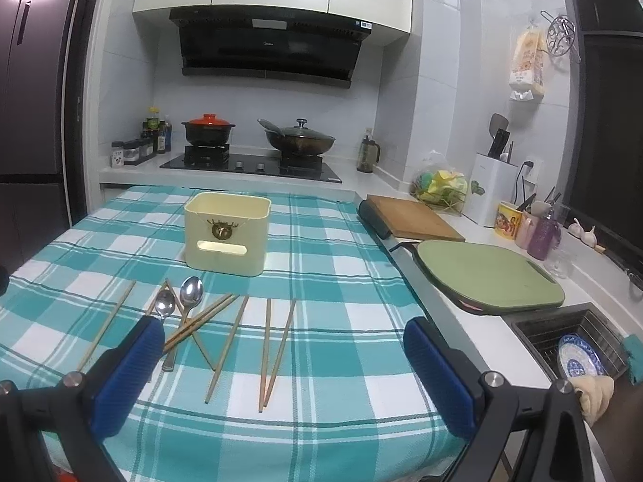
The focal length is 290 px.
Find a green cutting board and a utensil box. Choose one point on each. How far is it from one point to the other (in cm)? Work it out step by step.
Green cutting board: pixel (493, 278), depth ≈ 48.4 cm
Utensil box: pixel (225, 227), depth ≈ 52.0 cm
Gap across the image ≈ 55.4 cm
Depth gap = 52.0 - 48.4 = 3.6 cm
Total distance = sqrt(gap across the image^2 + depth gap^2) = sqrt(55.4^2 + 3.6^2) = 55.5 cm
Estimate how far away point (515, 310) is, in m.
0.389
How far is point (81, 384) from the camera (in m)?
0.063
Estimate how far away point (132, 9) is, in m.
0.889
